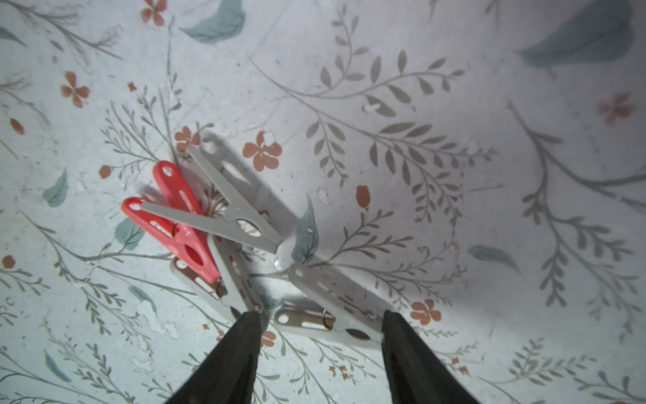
[request] what sideways move puts the gripper in line with the red plastic clothespin @ 185,240?
[reply] 0.063 m left
[request] Along the gripper's pointing direction, would the red plastic clothespin @ 185,240 lie beyond a 0.05 m advance? Yes or no?
[reply] no
[request] From the wrist camera's point of view, how high or low is the red plastic clothespin @ 185,240 relative to the gripper's aim?
[reply] 0.025 m up
